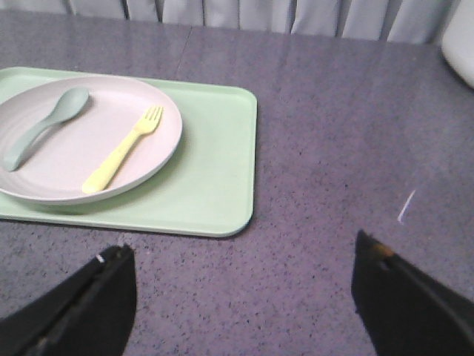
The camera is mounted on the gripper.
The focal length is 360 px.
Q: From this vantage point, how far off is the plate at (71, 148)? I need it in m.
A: ~0.432 m
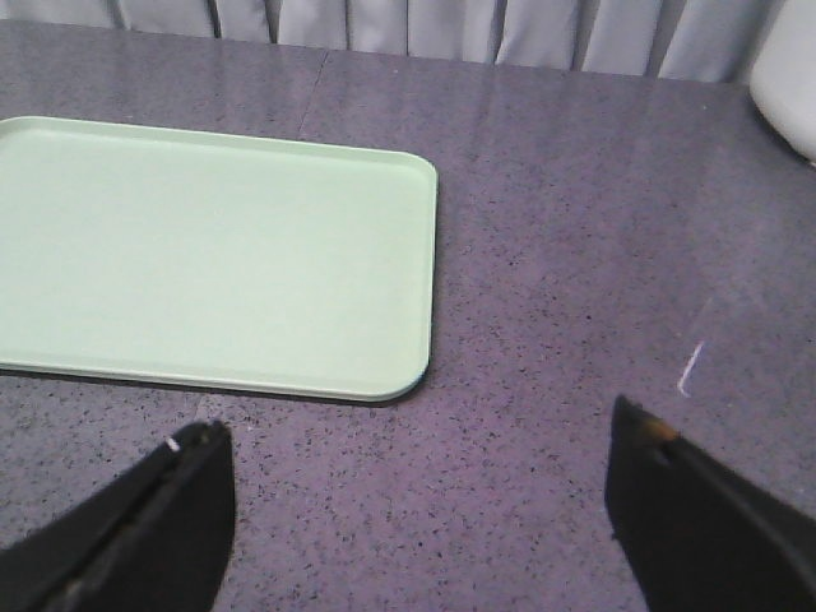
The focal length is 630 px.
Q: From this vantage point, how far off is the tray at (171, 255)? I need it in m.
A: ~0.434 m
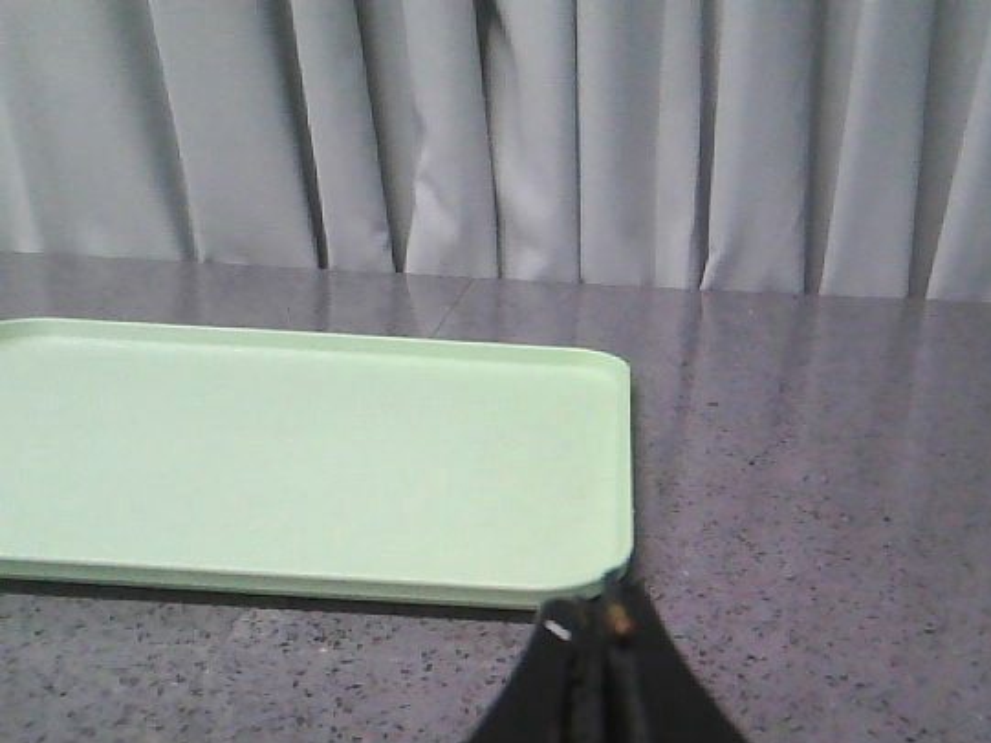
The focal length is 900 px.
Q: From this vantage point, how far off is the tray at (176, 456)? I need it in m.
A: ~0.394 m
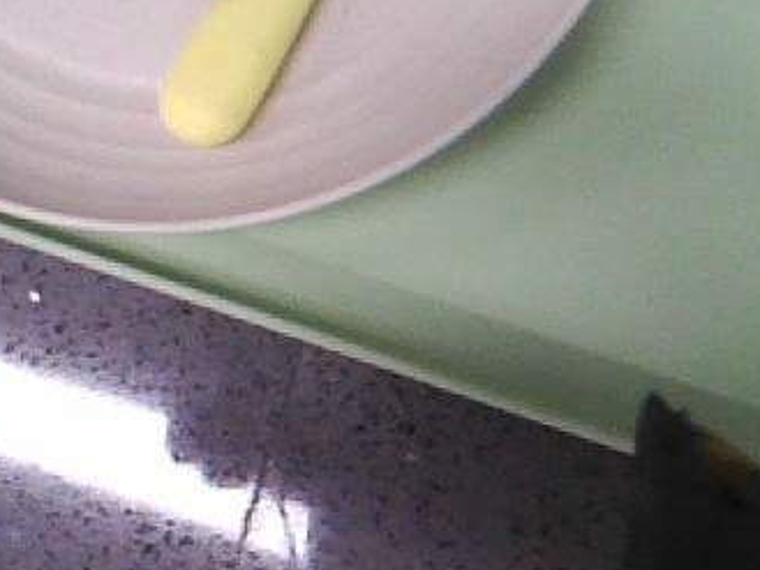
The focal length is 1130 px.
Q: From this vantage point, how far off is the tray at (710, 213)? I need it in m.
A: ~0.262 m
